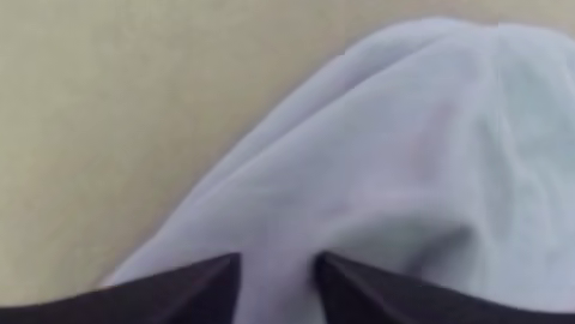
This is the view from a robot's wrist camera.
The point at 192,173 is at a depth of 0.141 m.
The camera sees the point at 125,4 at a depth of 0.142 m.
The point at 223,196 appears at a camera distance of 0.128 m.
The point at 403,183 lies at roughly 0.128 m from the camera.
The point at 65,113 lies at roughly 0.130 m from the camera.
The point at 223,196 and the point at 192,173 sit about 0.019 m from each other.
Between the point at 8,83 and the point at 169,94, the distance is 0.063 m.
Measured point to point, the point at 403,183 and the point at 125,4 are 0.120 m apart.
